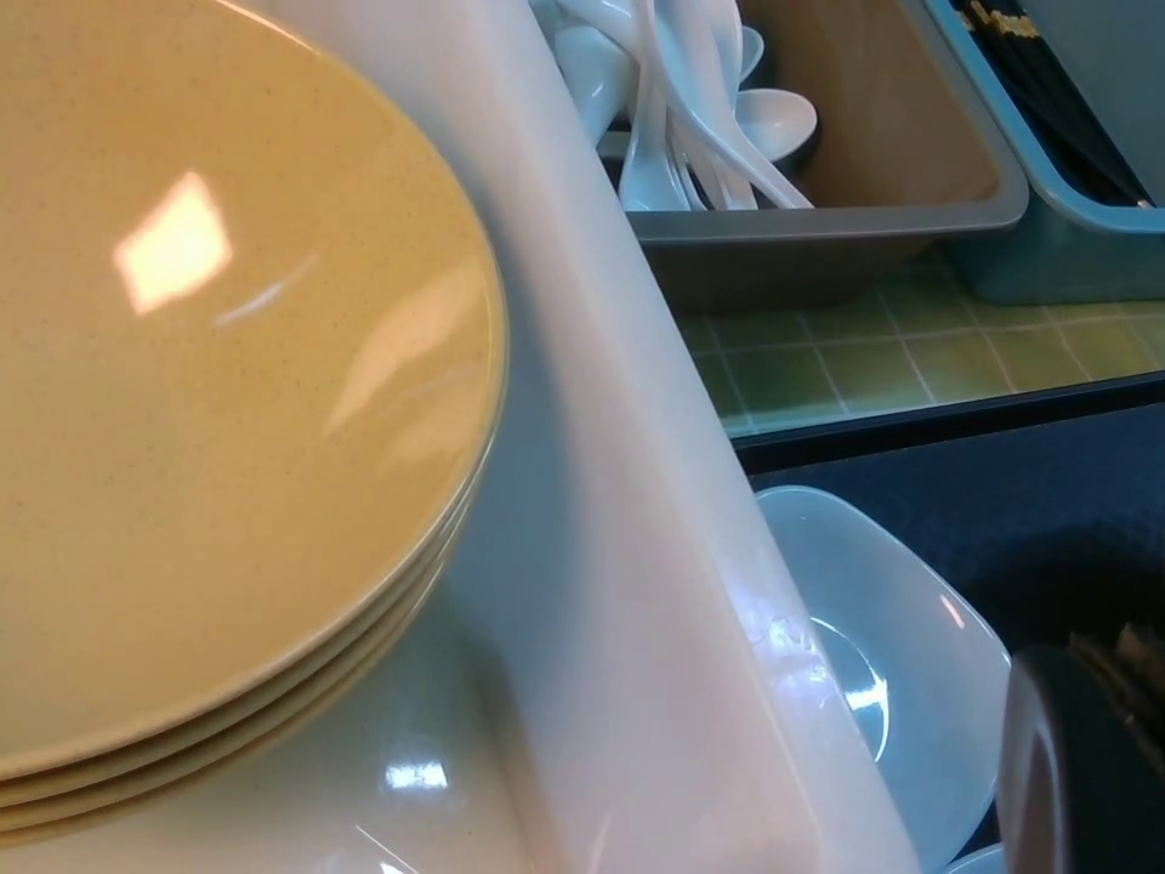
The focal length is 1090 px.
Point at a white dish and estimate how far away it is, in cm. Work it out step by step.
Position in the image: (918, 653)
Edge pixels: (848, 504), (987, 809)
Span in the image = √((987 - 848)² + (809 - 504)²) = 335 px
Real span ≈ 11.2 cm
Depth = focal length × real span / span in the image = 1090 × 11.2 / 335 = 36.4 cm
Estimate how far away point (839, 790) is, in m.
0.210
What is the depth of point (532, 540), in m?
0.301
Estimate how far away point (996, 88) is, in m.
0.490
